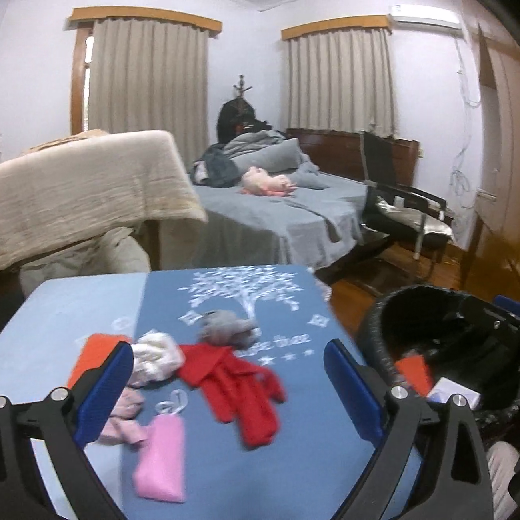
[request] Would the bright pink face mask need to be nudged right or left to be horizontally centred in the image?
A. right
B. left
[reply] A
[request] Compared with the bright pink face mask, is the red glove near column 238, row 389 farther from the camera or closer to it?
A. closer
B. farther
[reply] B
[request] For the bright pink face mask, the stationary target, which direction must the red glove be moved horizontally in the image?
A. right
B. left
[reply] B
